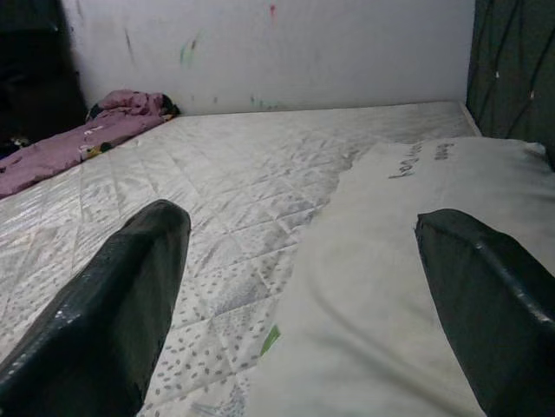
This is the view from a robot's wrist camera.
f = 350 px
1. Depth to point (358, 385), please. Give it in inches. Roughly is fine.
Around 9in.
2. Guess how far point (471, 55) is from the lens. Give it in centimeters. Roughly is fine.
About 118cm from the camera.
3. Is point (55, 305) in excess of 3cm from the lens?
yes
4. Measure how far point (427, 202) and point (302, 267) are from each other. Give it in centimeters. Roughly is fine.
Approximately 15cm.
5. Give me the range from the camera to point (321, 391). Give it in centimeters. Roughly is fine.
I'd say 25cm.
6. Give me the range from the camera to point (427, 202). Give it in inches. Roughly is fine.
Approximately 14in.
